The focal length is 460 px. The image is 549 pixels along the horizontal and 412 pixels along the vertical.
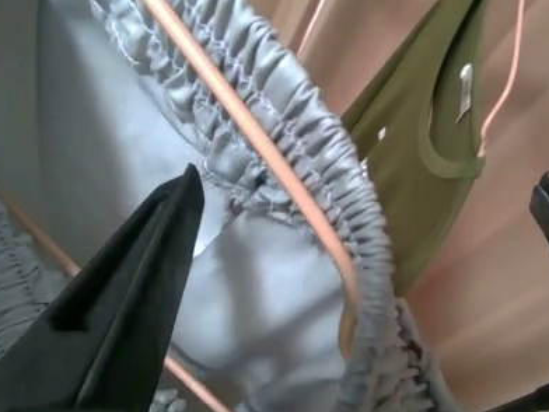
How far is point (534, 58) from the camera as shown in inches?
23.02

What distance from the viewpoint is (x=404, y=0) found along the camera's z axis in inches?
25.84

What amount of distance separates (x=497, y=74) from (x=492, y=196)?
210mm

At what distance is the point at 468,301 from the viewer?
0.892 metres

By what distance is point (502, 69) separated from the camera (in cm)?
62.3

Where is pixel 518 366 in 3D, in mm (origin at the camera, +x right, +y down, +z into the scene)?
(511, 338, 887)

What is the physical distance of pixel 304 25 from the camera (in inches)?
31.67

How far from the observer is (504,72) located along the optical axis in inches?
24.54

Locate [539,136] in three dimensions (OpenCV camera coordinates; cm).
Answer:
(39.6, -10.4, 63.1)

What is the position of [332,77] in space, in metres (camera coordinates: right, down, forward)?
(0.105, -0.231, 0.814)

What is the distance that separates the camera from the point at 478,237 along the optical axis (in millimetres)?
796

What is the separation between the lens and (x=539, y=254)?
0.727 metres

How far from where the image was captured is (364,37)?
2.396ft
